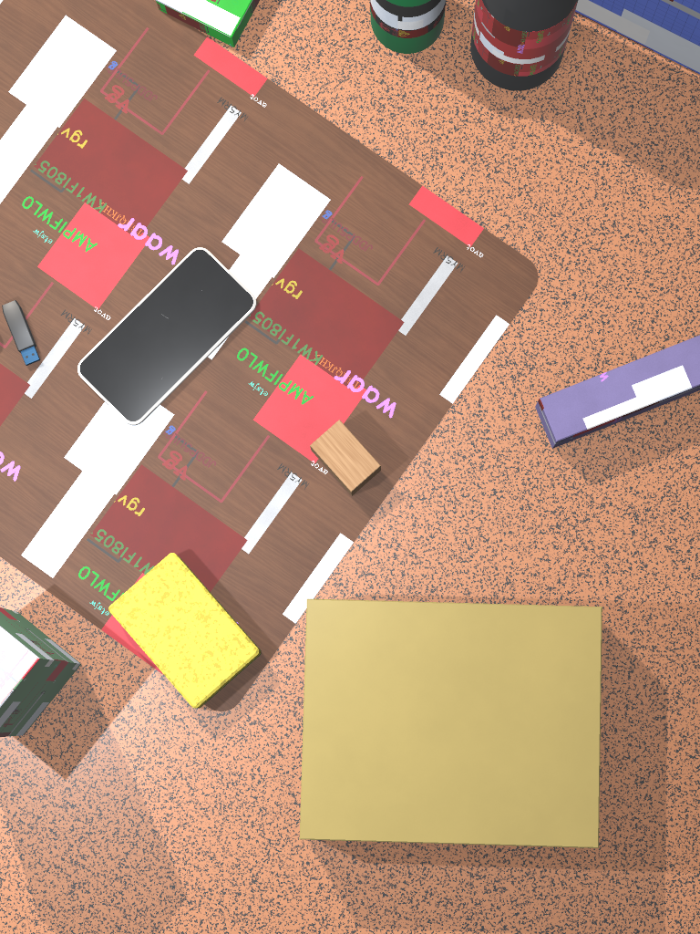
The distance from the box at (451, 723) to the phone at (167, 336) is 38 centimeters.
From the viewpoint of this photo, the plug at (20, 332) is 167 centimeters away.
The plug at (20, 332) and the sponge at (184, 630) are 27 centimeters apart.
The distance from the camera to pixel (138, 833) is 164 centimeters.
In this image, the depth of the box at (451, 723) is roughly 156 centimeters.
